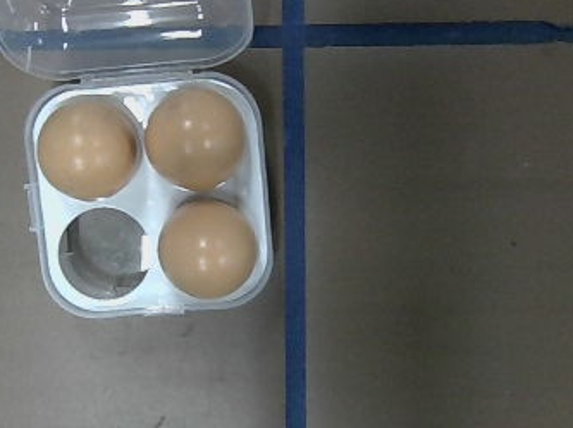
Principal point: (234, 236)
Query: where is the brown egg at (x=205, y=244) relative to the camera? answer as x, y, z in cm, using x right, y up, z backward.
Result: (-1.2, -0.4, -31.9)
